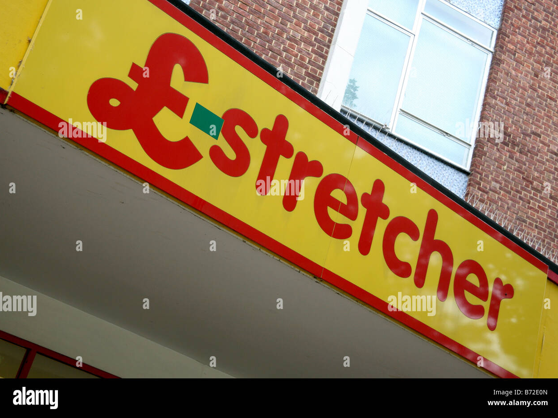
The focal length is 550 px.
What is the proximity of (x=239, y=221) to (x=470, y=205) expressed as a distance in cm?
276

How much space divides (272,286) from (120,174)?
1.69 metres

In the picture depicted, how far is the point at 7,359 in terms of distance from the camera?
553 centimetres

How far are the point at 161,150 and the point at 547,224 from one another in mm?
6688

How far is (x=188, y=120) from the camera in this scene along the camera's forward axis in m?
4.29

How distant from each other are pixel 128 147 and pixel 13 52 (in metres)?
0.96

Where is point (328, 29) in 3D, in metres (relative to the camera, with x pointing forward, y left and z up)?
(7.60, -0.69, 2.49)

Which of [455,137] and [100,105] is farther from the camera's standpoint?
[455,137]

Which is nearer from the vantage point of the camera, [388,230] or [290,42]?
[388,230]

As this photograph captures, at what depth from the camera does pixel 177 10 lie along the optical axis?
4283mm

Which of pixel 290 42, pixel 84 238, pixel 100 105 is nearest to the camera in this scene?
pixel 100 105

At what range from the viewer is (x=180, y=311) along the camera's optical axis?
545cm

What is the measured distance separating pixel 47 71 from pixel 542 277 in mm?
5526

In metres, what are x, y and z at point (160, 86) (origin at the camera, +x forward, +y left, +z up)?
(4.20, 0.91, 0.94)

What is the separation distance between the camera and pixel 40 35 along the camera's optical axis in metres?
3.77

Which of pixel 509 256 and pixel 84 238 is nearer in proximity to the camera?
pixel 84 238

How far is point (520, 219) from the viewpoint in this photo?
8319 millimetres

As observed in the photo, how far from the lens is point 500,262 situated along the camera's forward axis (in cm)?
603

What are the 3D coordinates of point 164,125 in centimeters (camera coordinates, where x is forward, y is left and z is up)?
(418, 88, 64)

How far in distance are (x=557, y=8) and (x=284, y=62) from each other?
5543mm

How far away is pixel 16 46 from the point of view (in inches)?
145

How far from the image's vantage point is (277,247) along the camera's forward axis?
455cm

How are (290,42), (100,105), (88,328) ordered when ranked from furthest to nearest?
(290,42) → (88,328) → (100,105)
